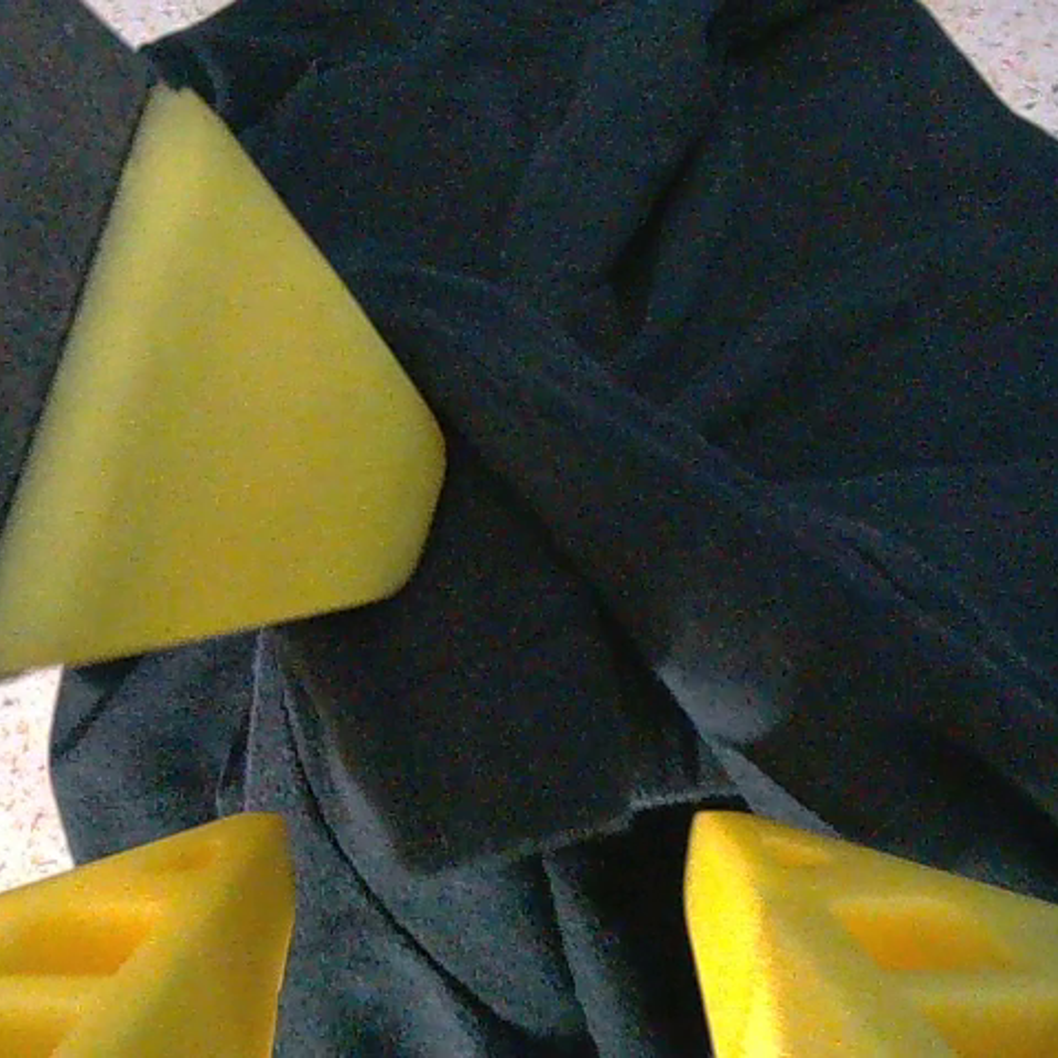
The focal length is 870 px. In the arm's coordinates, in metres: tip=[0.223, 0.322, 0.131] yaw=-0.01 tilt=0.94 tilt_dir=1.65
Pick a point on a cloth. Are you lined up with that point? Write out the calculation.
Cloth: pixel (787, 347)
Going straight down, the gripper lands at: (520, 890)
Gap right in the image ≈ 0.065 m
Gap up in the image ≈ 0.124 m
Image right, in the arm's axes = (cos(yaw), sin(yaw)) = (cos(-0.01), sin(-0.01)) = (1.000, -0.010)
Image up, in the arm's axes = (-sin(yaw), cos(yaw)) = (0.010, 1.000)
Move = gap right * image right + gap up * image up = 0.065 * (1.000, -0.010) + 0.124 * (0.010, 1.000) = (0.066, 0.123) m
Target = tip + move = (0.223, 0.322) + (0.066, 0.123) = (0.289, 0.445) m
Length of the move = sqrt(0.066^2 + 0.123^2) = 0.140 m
Lined up (within 0.02 m)? 0.140 >= 0.02, so no
